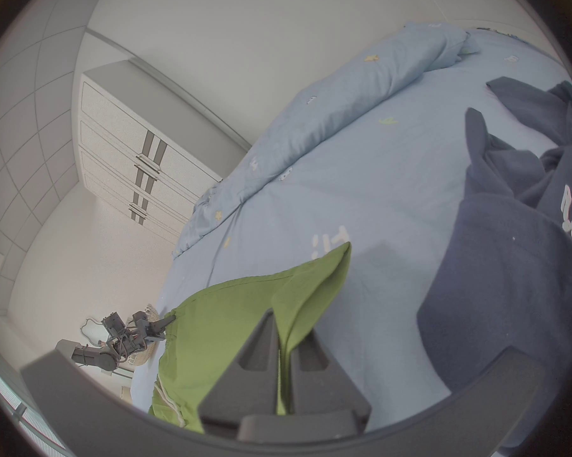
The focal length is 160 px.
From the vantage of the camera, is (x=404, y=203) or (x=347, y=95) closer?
(x=404, y=203)

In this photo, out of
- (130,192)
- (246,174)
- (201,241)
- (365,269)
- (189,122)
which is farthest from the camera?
(130,192)

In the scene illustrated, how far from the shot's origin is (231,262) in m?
0.333

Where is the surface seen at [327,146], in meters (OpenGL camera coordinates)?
(0.088, 0.169, -0.313)

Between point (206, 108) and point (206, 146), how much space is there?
0.411m

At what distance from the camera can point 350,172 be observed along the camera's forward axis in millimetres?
219

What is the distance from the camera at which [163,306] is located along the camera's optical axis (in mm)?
593

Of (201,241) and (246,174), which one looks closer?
(246,174)

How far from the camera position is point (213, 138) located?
115.1cm

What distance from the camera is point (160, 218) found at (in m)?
1.523

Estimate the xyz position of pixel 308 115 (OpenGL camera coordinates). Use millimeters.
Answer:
(54, 261, -330)

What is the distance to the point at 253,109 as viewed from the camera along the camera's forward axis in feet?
3.727

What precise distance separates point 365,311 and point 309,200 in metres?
0.178

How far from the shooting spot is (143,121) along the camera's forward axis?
719 millimetres

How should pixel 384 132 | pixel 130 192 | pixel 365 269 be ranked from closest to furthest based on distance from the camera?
pixel 365 269 → pixel 384 132 → pixel 130 192

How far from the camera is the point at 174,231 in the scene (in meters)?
1.713

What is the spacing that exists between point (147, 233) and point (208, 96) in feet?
6.151

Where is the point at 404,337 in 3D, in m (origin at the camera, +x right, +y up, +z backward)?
(0.081, -0.074, -0.085)

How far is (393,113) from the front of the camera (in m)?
0.215

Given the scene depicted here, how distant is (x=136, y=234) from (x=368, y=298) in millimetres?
2627

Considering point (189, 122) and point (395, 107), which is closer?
point (395, 107)

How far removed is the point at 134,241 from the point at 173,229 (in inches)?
30.93
